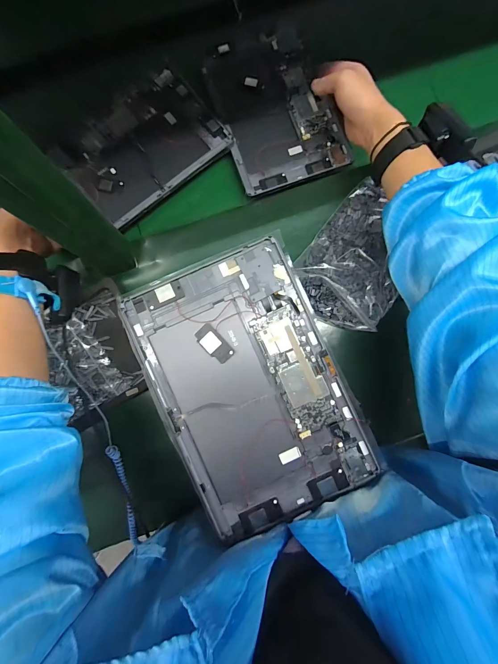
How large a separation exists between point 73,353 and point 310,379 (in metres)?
0.309

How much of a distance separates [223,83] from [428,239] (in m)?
0.394

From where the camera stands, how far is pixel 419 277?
1.029 feet

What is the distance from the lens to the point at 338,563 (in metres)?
0.190

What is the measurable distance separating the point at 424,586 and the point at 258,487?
0.509 ft

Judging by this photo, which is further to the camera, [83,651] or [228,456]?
[228,456]

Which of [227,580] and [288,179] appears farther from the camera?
[288,179]

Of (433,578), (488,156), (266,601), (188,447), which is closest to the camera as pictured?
(433,578)

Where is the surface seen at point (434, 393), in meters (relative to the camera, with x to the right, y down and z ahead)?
(0.182, 0.061, 0.290)

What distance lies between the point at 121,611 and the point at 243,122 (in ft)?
1.878

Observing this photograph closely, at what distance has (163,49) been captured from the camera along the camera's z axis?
1.463 ft

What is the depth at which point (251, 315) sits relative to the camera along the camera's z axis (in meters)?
0.290

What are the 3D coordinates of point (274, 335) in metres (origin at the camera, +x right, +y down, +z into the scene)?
(0.025, 0.004, 0.289)

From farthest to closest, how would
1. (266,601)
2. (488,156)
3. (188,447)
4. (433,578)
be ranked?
(488,156), (188,447), (266,601), (433,578)

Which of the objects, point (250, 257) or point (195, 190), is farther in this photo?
point (195, 190)

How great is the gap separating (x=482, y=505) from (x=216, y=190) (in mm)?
460

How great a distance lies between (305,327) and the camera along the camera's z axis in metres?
0.290

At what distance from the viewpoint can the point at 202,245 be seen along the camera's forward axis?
0.433 metres

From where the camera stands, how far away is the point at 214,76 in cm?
45.3

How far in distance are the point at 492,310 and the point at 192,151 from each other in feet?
1.369

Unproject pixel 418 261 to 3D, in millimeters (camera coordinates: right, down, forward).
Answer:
(176, -73, 306)

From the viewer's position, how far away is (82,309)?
40.6 centimetres

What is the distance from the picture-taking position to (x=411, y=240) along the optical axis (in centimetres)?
30.5
